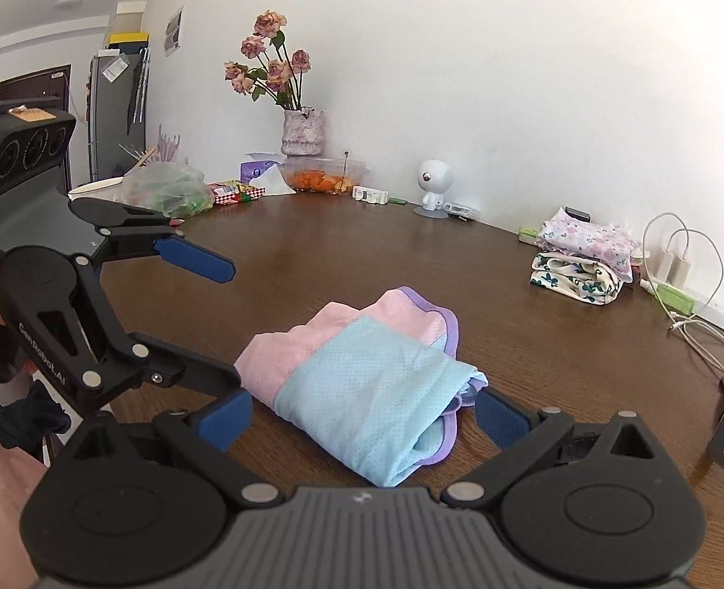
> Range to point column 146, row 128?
around 97.7 inches
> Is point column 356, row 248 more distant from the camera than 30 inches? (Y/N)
N
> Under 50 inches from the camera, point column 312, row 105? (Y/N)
Y
